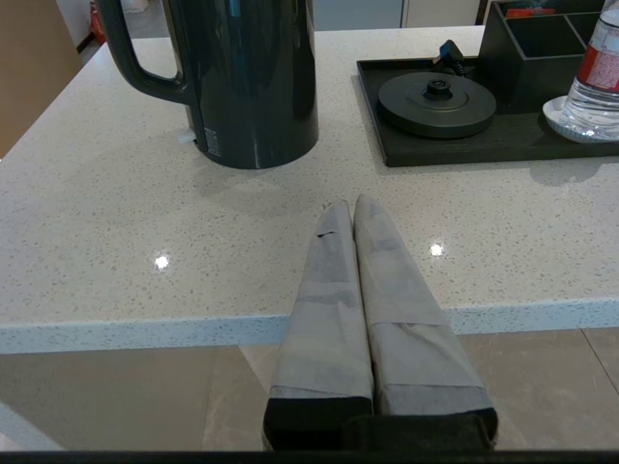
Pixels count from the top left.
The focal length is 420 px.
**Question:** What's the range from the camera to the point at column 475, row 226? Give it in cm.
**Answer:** 37.7

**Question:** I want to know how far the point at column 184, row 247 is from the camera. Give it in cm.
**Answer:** 37.1

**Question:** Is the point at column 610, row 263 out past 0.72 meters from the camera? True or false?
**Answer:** false

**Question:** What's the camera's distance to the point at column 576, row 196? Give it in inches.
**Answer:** 15.9

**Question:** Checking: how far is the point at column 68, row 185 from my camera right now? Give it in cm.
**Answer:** 44.3

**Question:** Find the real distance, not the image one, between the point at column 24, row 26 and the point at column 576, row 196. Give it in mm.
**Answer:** 2858

